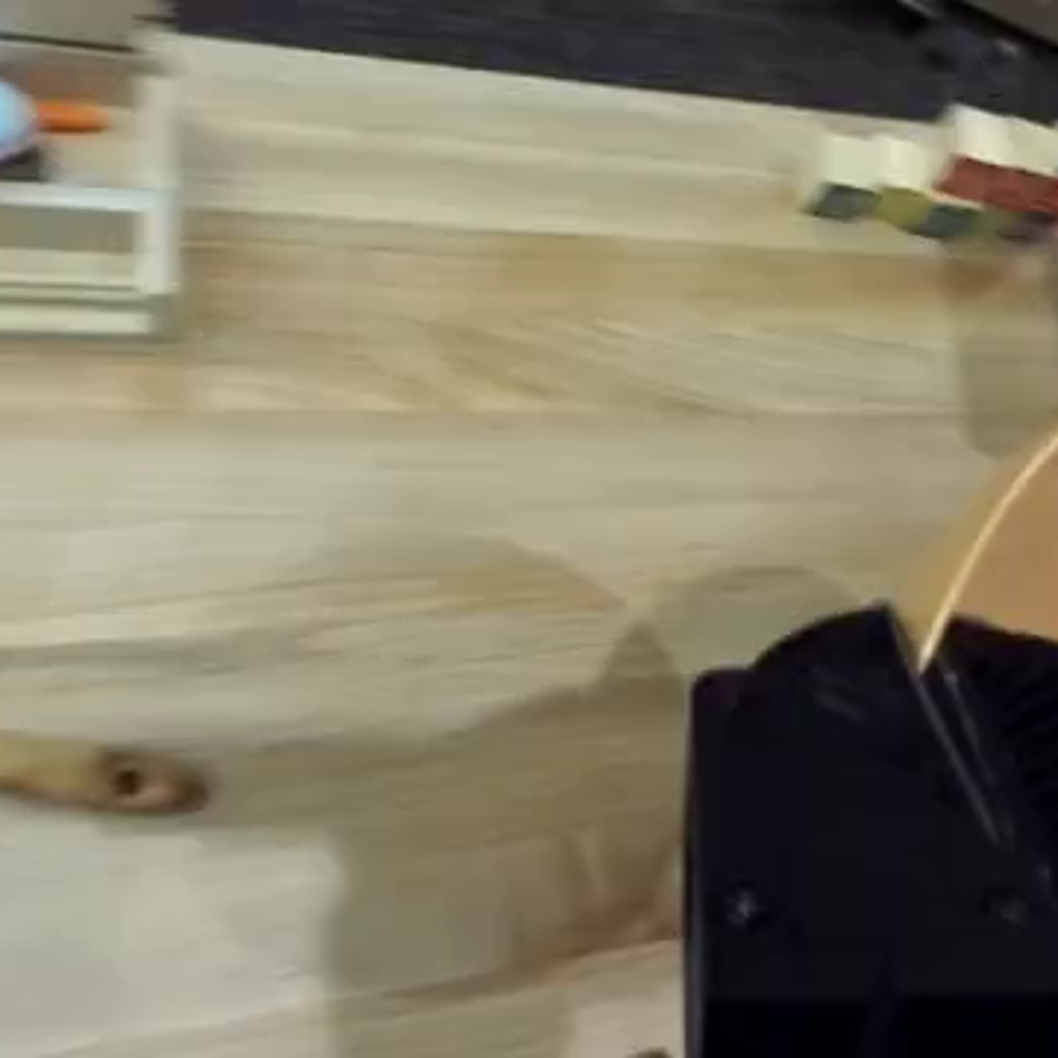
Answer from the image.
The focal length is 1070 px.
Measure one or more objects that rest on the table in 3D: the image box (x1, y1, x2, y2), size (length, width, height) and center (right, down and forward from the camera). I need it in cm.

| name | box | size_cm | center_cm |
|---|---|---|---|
| small wooden block | [935, 106, 1014, 203] | [3.5, 3.4, 6.1] | [21.6, -18.4, 53.8] |
| small wooden block | [799, 132, 879, 220] | [3.5, 3.3, 3.0] | [15.7, -18.0, 54.0] |
| small wooden block | [876, 135, 979, 241] | [6.8, 3.0, 3.5] | [20.3, -17.2, 54.5] |

